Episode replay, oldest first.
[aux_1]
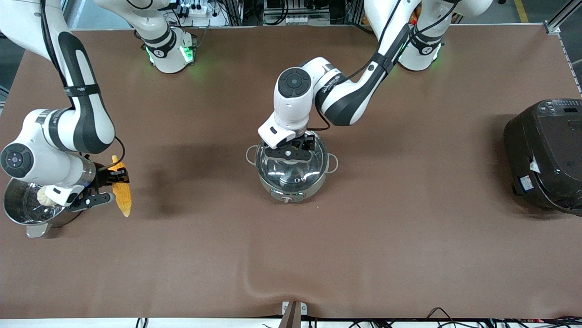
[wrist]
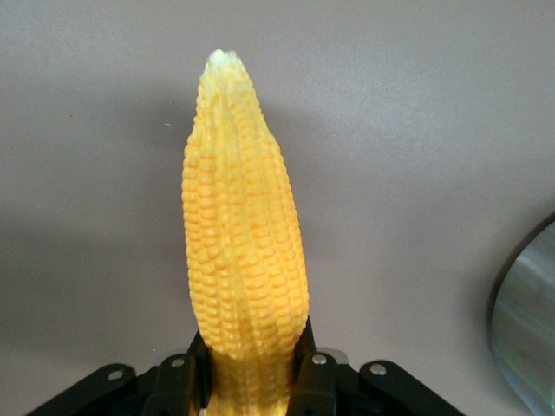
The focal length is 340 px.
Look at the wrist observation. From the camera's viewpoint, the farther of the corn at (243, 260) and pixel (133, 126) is pixel (133, 126).
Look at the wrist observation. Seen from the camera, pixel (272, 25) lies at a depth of 243 mm.
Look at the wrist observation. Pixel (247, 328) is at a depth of 123 mm.
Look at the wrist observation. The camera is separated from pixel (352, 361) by 319 mm.
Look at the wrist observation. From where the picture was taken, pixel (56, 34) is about 252 mm away.
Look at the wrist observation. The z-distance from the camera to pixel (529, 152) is 258 mm.
